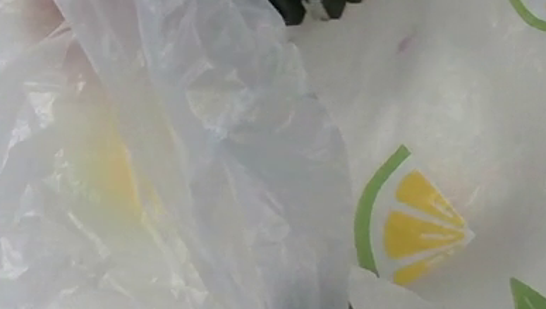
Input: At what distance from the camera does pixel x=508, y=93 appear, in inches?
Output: 11.6
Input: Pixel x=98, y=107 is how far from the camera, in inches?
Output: 10.4
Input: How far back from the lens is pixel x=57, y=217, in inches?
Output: 10.3
